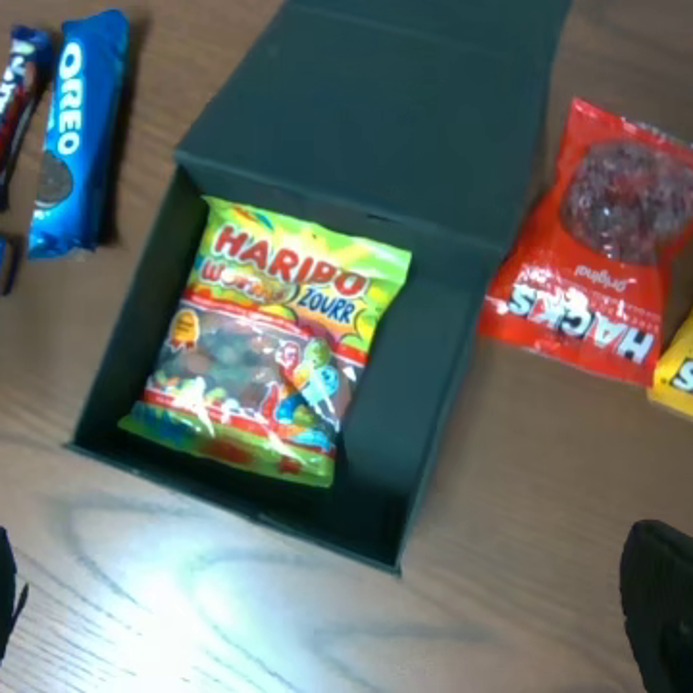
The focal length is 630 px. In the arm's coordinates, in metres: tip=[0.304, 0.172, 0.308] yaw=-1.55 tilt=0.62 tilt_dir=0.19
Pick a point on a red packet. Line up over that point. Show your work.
Red packet: at (580, 285)
Where the gripper would land: (366, 487)
Offset right in the picture ≈ 0.133 m
Offset up in the picture ≈ 0.124 m
Picture right, in the arm's axes = (cos(yaw), sin(yaw)) = (cos(-1.55), sin(-1.55)) = (0.021, -1.000)
Picture up, in the arm's axes = (-sin(yaw), cos(yaw)) = (1.000, 0.021)
Move = offset right * picture right + offset up * picture up = 0.133 * (0.021, -1.000) + 0.124 * (1.000, 0.021) = (0.127, -0.130) m
New position = tip + move = (0.304, 0.172) + (0.127, -0.130) = (0.431, 0.042) m
Distance to move = sqrt(0.127^2 + (-0.130)^2) = 0.182 m
Lined up to begin with (within 0.02 m)? 0.182 >= 0.02, so no
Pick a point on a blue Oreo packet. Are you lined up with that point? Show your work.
Blue Oreo packet: at (72, 191)
Where the gripper would land: (366, 487)
Offset right in the picture ≈ -0.194 m
Offset up in the picture ≈ 0.192 m
Picture right, in the arm's axes = (cos(yaw), sin(yaw)) = (cos(-1.55), sin(-1.55)) = (0.021, -1.000)
Picture up, in the arm's axes = (-sin(yaw), cos(yaw)) = (1.000, 0.021)
Move = offset right * picture right + offset up * picture up = -0.194 * (0.021, -1.000) + 0.192 * (1.000, 0.021) = (0.188, 0.198) m
New position = tip + move = (0.304, 0.172) + (0.188, 0.198) = (0.492, 0.370) m
Distance to move = sqrt(0.188^2 + 0.198^2) = 0.273 m
Lined up (within 0.02 m)? 0.273 >= 0.02, so no
